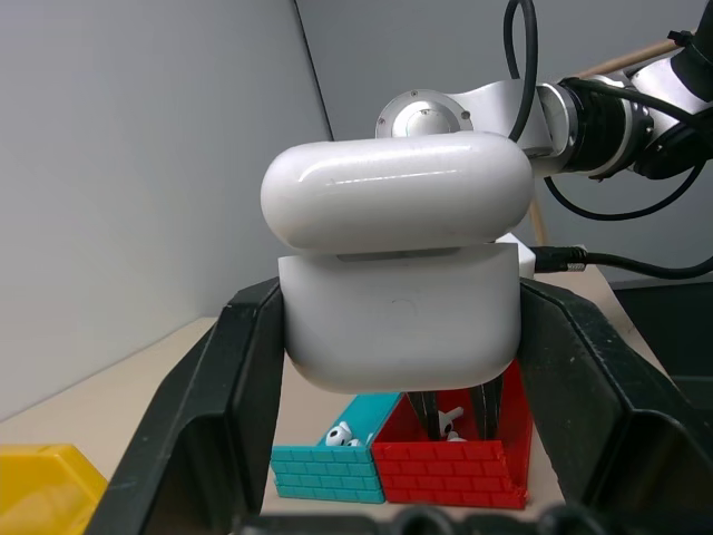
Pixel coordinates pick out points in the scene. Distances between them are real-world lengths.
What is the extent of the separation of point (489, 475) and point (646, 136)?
0.25 m

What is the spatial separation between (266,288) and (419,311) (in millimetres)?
32

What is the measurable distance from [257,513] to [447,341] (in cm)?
4.6

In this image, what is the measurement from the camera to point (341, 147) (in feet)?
0.27

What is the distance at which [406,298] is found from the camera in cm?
8.9

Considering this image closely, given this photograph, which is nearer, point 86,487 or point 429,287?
point 429,287

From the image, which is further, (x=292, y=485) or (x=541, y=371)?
(x=292, y=485)

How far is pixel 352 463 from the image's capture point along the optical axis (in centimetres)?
23.8

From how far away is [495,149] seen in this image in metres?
0.08

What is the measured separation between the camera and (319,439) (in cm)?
32.3

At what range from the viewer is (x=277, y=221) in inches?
3.15

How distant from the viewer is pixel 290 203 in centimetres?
7.8

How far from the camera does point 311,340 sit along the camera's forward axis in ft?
0.30

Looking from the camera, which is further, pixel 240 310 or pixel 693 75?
pixel 693 75

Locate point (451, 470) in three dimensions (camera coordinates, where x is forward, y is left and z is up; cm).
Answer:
(21.0, -4.6, -9.8)

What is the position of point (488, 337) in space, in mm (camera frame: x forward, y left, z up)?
(87, -26, -14)

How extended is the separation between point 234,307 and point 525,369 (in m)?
0.06

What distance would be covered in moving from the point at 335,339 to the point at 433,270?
24 millimetres

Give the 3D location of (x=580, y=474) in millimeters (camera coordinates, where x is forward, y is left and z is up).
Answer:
(67, -34, -32)

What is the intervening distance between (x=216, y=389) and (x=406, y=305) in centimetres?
4.1

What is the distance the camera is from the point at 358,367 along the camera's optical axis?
0.09 m
